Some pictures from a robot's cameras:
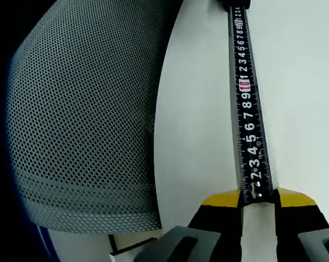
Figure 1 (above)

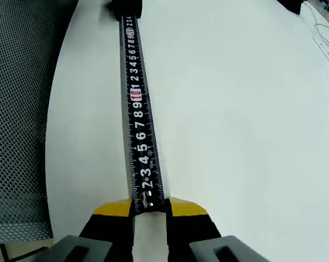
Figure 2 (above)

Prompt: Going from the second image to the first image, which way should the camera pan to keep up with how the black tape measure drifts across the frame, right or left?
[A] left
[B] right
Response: [B] right

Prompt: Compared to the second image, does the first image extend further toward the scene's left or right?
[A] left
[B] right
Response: [A] left

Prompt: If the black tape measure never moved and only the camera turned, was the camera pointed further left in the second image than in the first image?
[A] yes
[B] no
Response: [B] no

